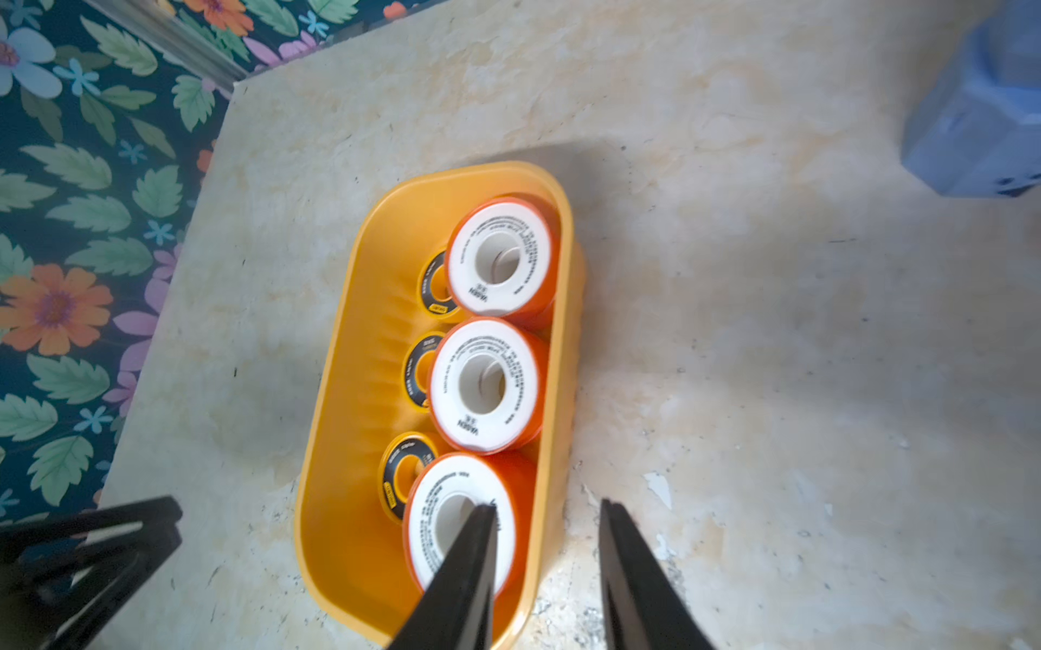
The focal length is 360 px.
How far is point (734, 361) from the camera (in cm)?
20.4
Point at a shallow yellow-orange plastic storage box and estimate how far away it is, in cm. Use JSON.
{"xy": [348, 538], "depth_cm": 22.9}
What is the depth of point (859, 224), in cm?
19.5
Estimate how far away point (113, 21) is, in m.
0.484
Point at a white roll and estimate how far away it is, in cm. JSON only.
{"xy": [500, 249], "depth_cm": 23.1}
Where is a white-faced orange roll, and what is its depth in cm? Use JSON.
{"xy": [486, 394], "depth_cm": 21.5}
